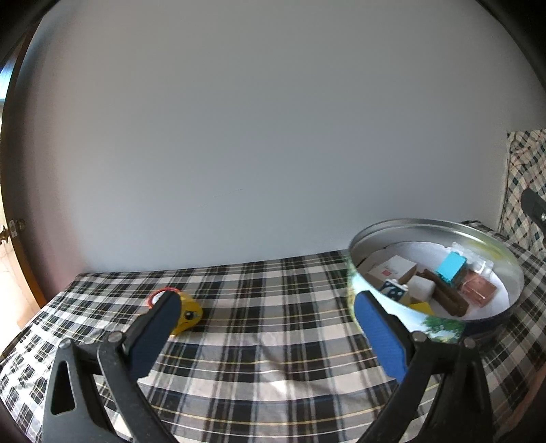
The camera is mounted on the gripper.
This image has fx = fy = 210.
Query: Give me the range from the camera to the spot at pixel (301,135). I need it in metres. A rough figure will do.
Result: 0.33
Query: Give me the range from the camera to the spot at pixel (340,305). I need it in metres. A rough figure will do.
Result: 0.25
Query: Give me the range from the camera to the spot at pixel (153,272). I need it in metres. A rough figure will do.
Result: 0.42
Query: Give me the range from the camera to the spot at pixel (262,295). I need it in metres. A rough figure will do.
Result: 0.30
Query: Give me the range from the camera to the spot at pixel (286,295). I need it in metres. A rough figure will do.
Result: 0.29
